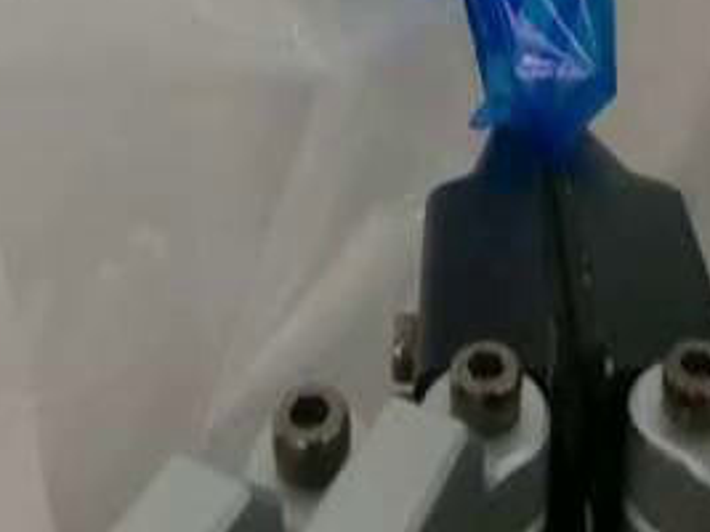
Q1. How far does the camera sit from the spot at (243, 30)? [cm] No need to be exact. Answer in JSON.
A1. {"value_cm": 44}

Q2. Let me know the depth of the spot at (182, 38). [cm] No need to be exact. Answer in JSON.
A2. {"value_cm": 45}

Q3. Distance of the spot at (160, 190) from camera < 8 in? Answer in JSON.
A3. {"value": false}

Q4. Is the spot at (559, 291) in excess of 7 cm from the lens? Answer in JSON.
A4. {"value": true}

